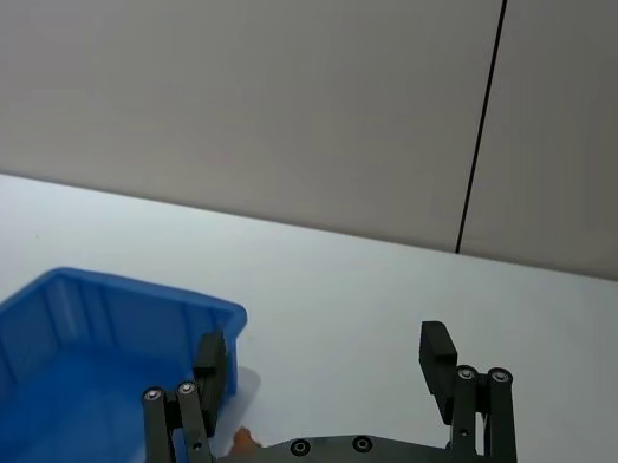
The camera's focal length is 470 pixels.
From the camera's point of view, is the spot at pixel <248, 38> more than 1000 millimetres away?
No
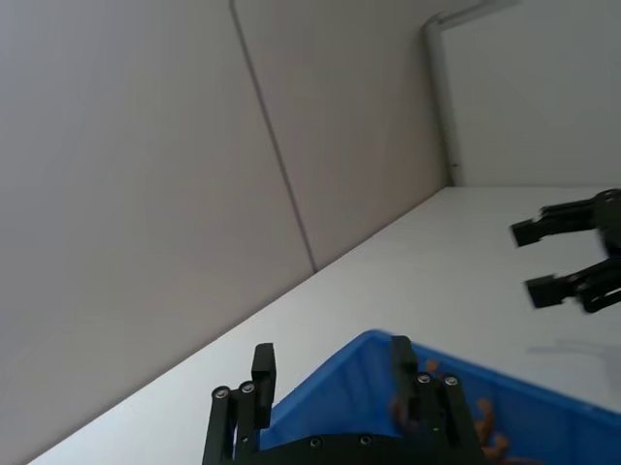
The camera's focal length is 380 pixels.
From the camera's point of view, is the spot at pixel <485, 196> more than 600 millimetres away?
Yes
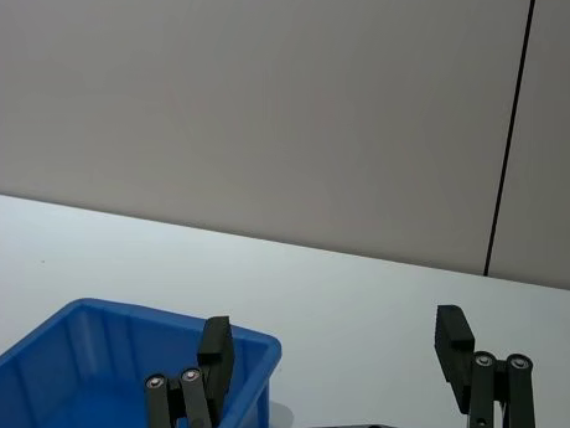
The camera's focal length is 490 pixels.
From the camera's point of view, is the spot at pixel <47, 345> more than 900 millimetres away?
No
